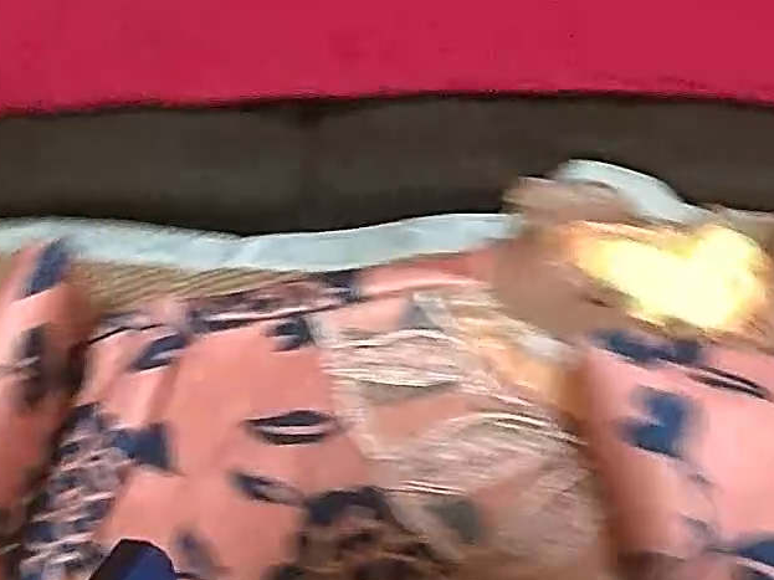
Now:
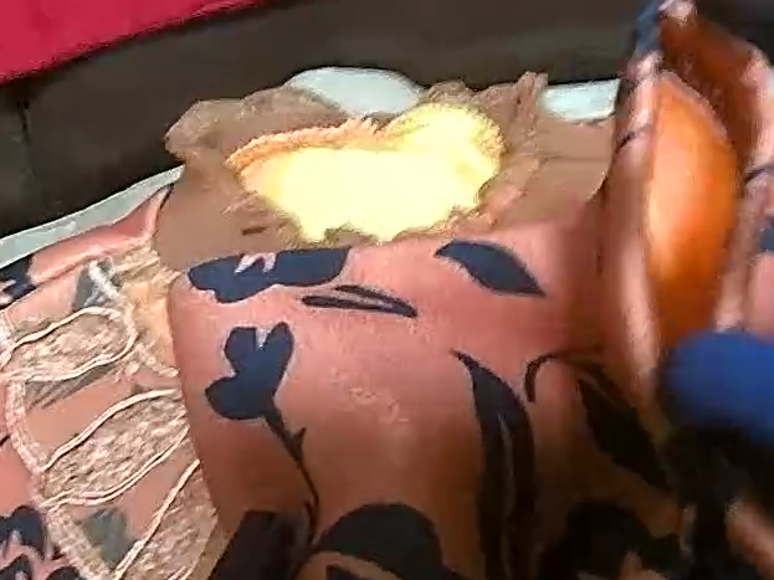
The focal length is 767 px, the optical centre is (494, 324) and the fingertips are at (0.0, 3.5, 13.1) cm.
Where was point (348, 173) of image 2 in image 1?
[654, 267]
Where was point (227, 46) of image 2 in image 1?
[502, 119]
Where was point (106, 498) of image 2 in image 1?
[456, 491]
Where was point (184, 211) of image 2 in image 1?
[532, 272]
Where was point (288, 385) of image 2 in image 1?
[686, 438]
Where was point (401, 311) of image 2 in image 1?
[771, 393]
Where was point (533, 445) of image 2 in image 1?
out of view
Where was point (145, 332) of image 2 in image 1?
[488, 363]
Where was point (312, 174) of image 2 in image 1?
[630, 264]
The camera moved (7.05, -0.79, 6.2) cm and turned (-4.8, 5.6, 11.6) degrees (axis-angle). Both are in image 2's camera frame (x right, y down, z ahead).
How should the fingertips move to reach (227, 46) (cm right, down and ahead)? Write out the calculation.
In image 1: (502, 119)
Lens distortion: too large to triangulate
Depth by eye ~ 31.3 cm
Right of the camera ~ -12.0 cm
Down from the camera ~ -12.5 cm
Offset = (right, down, depth) - fingertips = (-12.0, -12.5, 31.3) - (0.0, 3.5, 13.1) = (-12.0, -16.0, 18.2) cm
Would the fingertips close on that exact spot? no
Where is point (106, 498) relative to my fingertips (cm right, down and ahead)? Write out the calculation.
In image 1: (456, 491)
Lens distortion: too large to triangulate
Depth by eye ~ 16.8 cm
Right of the camera ~ -9.6 cm
Down from the camera ~ 4.3 cm
Offset = (right, down, depth) - fingertips = (-9.6, 4.3, 16.8) - (0.0, 3.5, 13.1) = (-9.6, 0.8, 3.7) cm
Would the fingertips close on that exact spot? no
